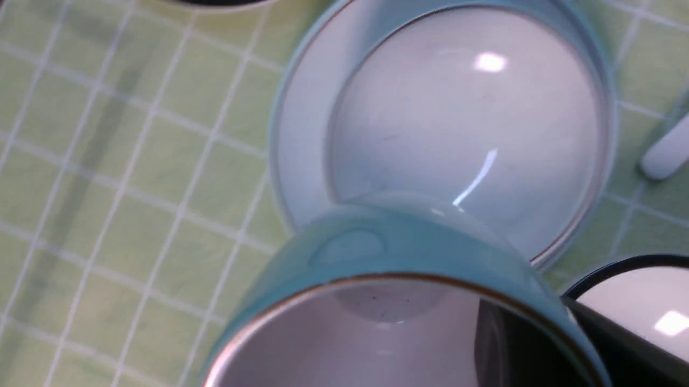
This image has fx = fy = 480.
depth of point column 614, row 47
Report lengths in centimetres.
Answer: 25.3
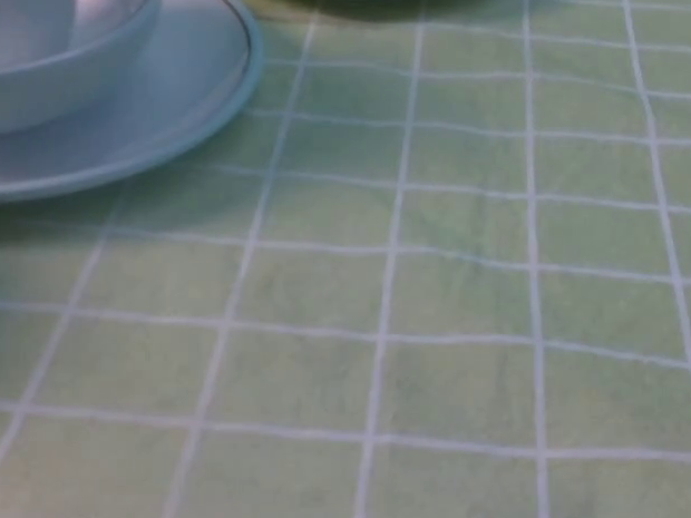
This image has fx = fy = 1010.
depth of point column 145, row 482
Report lengths in centimetres.
Answer: 26.9
